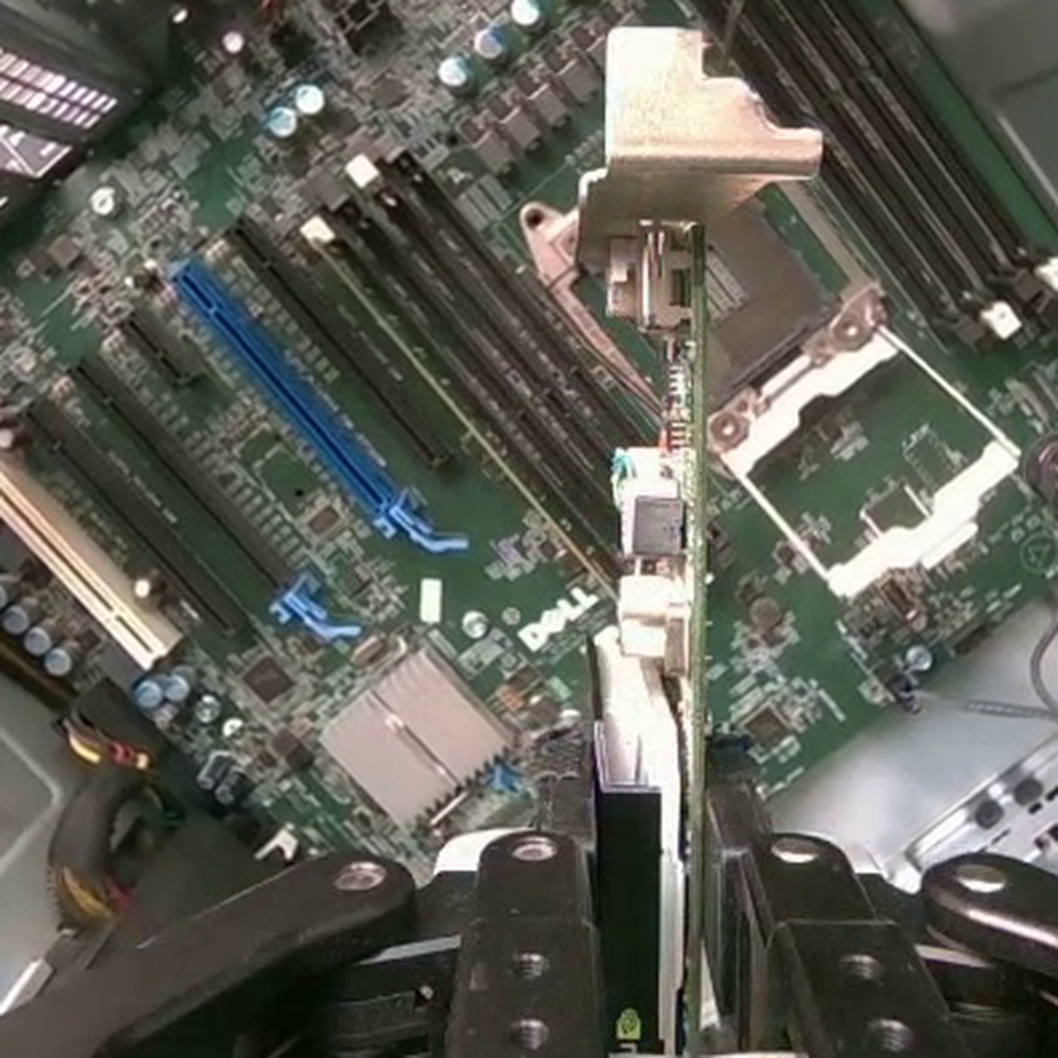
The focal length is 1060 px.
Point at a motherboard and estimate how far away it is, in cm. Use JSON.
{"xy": [271, 421], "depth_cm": 31.4}
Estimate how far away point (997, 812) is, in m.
0.360
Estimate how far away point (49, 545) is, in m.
0.305
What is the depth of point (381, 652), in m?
0.327
